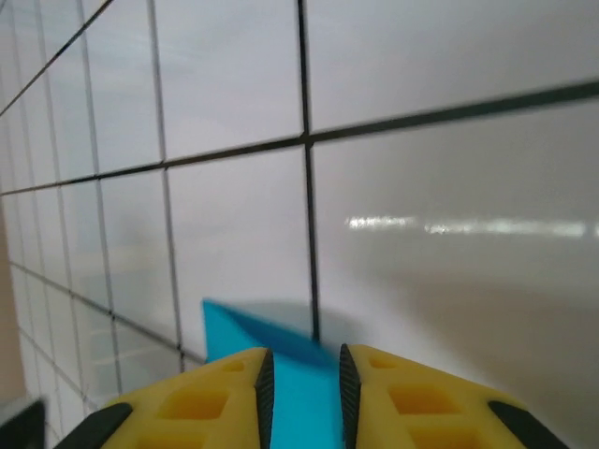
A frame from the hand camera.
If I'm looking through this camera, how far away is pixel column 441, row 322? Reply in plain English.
Looks like 9.8cm.
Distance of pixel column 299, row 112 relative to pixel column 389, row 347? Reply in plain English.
Best guess: 8.0cm.
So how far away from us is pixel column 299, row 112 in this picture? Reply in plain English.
Roughly 12.4cm.
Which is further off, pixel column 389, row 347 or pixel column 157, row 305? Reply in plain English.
Farther: pixel column 157, row 305
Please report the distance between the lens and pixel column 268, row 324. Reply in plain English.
Around 14.7cm.
